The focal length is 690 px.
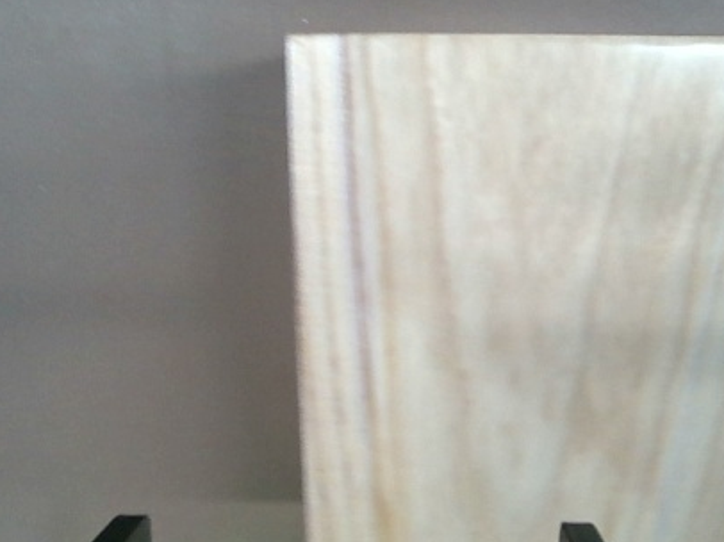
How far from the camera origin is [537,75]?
331mm

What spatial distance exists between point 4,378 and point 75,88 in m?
0.274

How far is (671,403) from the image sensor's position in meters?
0.373

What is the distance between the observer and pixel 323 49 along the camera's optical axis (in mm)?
337

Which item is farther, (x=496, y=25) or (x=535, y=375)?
(x=496, y=25)

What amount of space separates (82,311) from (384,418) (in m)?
0.347

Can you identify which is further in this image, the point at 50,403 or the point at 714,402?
the point at 50,403

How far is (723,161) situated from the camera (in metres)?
0.335

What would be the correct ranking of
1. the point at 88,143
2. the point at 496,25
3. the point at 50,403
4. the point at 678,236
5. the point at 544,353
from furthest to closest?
the point at 50,403
the point at 88,143
the point at 496,25
the point at 544,353
the point at 678,236

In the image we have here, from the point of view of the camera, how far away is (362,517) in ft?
1.341

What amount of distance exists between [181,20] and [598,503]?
1.493ft

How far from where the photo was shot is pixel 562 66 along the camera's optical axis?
1.080ft

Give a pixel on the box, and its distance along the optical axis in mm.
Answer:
(537, 312), 364 mm

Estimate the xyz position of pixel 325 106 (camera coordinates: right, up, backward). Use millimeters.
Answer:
(-17, 81, -344)

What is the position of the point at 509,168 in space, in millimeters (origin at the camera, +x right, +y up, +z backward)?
(74, 51, -344)

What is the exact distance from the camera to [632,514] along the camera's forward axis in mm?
394

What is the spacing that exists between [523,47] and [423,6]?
0.724 ft

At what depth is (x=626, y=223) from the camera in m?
0.347
